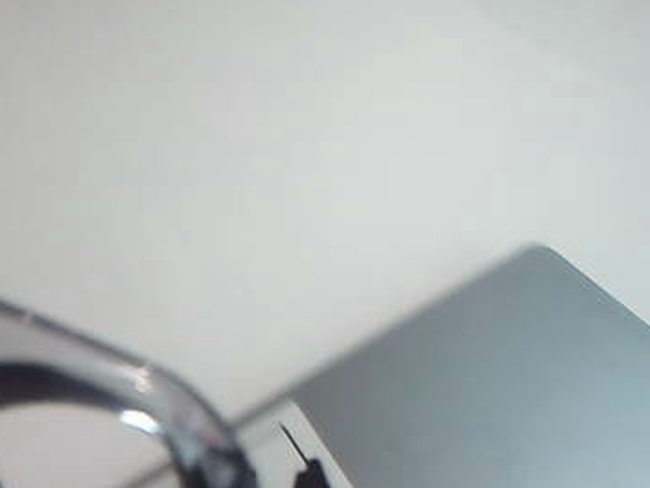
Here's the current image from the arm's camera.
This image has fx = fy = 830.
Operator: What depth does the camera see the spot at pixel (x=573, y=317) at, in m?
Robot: About 0.340 meters.
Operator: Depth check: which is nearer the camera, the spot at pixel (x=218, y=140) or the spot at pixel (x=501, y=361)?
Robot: The spot at pixel (x=501, y=361).
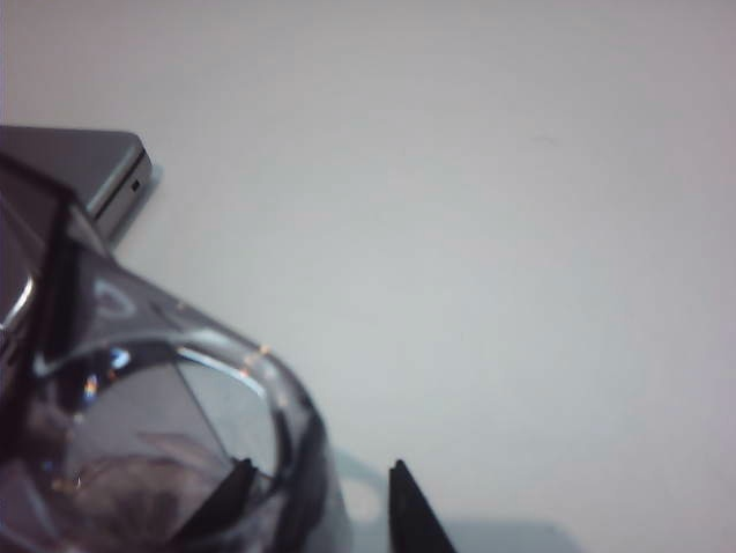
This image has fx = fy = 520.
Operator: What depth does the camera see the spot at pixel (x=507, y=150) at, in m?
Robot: About 0.222 meters.
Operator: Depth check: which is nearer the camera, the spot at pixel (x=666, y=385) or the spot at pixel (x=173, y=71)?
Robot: The spot at pixel (x=666, y=385).
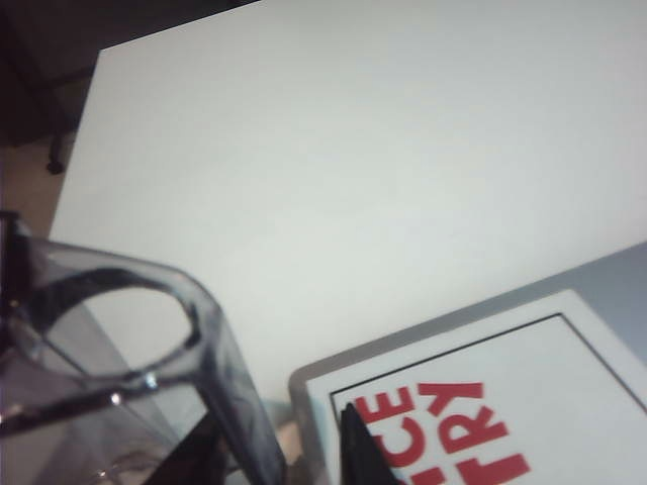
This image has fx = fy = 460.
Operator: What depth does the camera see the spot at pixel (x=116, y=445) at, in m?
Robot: About 0.162 meters.
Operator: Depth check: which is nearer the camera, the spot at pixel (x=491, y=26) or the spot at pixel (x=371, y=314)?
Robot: The spot at pixel (x=371, y=314).
